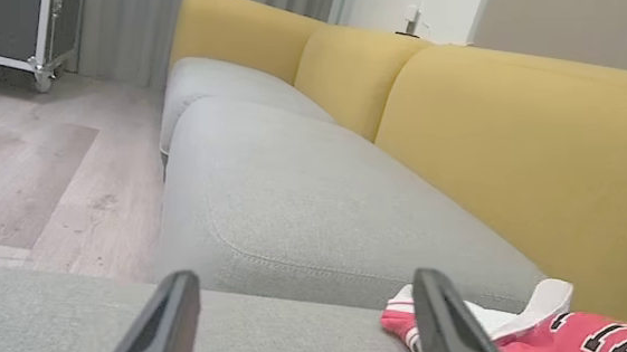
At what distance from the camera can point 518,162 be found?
106.0cm

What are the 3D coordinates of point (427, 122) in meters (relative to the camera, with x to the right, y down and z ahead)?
(0.298, -0.136, 1.455)

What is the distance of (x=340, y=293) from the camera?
0.64 metres

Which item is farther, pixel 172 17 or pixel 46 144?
pixel 172 17

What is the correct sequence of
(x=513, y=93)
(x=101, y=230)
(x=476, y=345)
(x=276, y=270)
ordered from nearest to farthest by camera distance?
(x=476, y=345) < (x=276, y=270) < (x=513, y=93) < (x=101, y=230)

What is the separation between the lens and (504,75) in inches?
47.90

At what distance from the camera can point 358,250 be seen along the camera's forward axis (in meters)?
0.68

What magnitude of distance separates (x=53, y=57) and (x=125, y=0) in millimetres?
1027

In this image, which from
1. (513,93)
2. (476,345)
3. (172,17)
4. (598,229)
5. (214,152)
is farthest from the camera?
(172,17)

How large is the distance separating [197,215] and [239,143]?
1.094 ft

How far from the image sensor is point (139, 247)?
4.300 feet

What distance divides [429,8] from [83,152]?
1470 mm

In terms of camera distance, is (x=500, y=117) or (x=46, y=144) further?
(x=46, y=144)

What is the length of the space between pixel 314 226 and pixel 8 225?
34.91 inches

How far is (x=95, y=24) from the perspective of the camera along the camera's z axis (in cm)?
343.0

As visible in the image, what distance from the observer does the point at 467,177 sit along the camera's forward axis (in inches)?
47.52

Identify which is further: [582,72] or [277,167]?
[582,72]

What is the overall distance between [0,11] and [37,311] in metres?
2.37

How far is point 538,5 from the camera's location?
1664mm

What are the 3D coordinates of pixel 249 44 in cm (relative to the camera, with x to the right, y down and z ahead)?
(-31.4, -64.6, 280.0)

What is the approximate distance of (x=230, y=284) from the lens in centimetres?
61.1

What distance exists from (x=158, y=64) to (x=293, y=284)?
3.23m

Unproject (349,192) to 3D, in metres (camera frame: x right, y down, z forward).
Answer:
(0.058, 0.028, 0.873)
